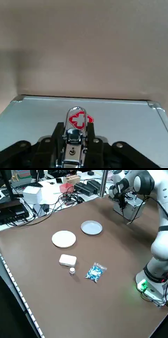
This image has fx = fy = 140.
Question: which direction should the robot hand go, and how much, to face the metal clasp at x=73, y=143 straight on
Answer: left by 2mm, then down by 8mm

